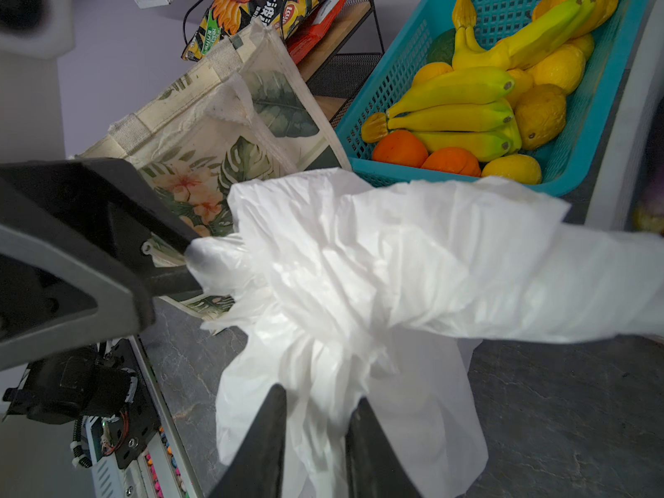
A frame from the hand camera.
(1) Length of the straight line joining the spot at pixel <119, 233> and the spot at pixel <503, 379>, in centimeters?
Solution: 32.2
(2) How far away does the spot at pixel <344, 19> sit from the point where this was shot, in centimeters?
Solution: 38.2
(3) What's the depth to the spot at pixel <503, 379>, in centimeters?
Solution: 27.4
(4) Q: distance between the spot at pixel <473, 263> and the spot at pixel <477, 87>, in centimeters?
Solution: 31.3
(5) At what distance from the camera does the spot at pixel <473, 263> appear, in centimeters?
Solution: 6.9
